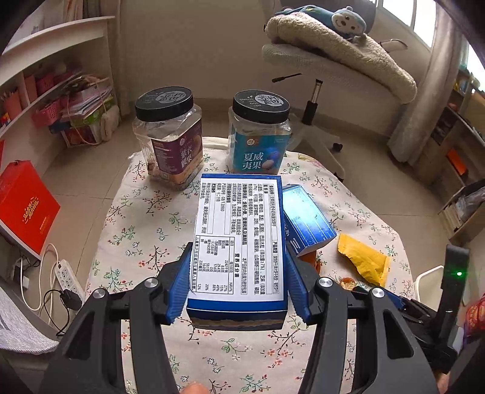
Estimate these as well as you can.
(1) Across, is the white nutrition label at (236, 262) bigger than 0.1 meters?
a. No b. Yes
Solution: a
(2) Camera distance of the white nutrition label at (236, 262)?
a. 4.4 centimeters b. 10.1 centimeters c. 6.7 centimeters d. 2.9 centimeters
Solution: b
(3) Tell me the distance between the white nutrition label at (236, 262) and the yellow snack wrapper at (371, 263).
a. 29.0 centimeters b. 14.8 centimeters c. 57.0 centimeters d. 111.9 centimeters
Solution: a
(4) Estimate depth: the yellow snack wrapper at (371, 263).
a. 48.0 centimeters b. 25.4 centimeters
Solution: b
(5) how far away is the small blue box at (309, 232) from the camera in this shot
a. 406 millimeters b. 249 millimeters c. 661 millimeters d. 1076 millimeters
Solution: b
